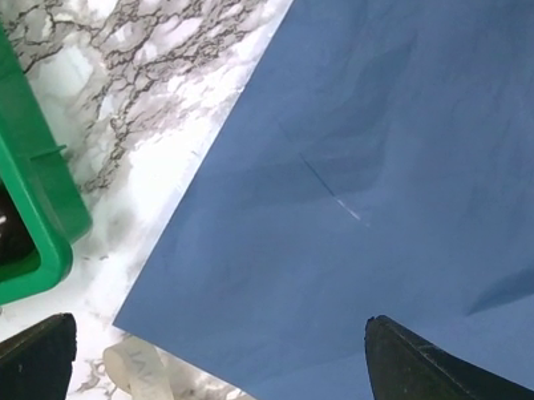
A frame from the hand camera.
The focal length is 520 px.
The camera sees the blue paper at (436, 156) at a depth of 25 cm.
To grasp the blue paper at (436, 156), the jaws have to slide right.
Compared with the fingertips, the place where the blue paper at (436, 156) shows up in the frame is higher.
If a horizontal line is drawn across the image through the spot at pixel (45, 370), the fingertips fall above it.
